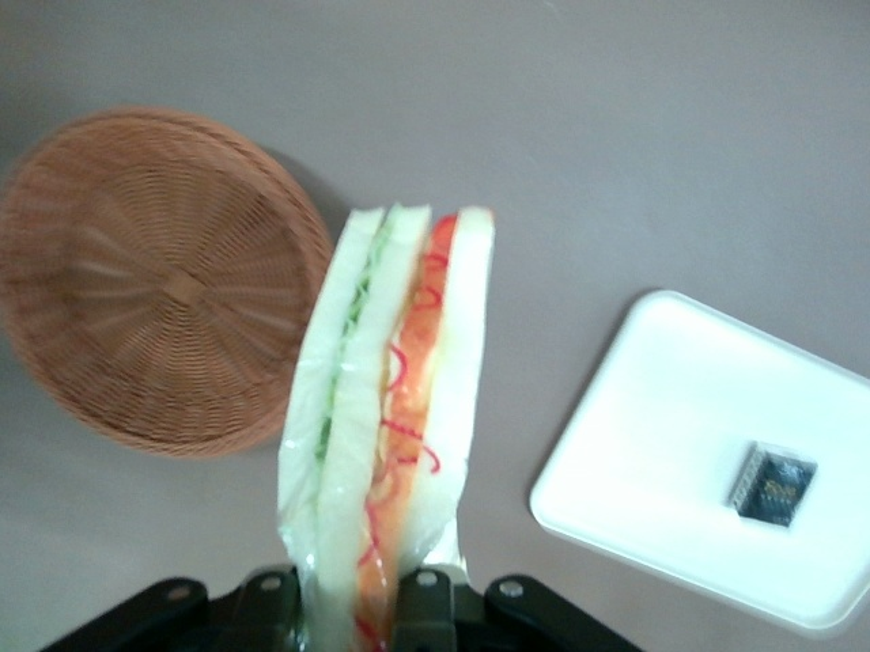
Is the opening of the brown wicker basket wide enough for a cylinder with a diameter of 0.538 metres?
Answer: No
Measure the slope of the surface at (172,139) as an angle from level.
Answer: 62 degrees
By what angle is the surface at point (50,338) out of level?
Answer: 54 degrees
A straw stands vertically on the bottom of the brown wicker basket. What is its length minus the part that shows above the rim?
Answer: 0.041 metres
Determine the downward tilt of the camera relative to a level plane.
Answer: 76 degrees
